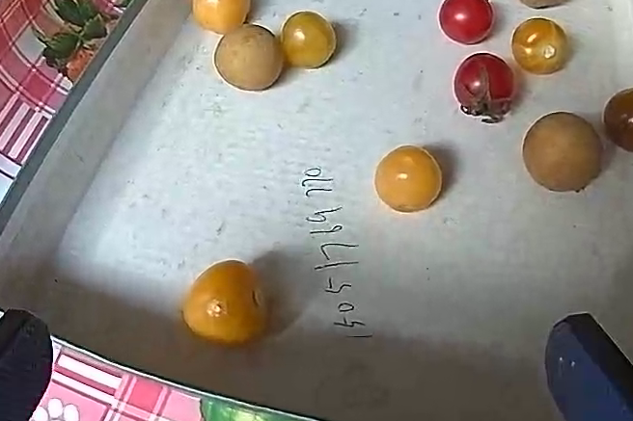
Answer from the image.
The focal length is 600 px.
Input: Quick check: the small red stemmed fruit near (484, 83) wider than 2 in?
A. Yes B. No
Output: B. No
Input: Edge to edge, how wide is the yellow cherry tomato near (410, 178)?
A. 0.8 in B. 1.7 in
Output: A. 0.8 in
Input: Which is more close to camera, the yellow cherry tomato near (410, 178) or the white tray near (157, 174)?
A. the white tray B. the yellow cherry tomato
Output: B. the yellow cherry tomato
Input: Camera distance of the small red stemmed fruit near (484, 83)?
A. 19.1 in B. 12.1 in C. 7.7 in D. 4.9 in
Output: C. 7.7 in
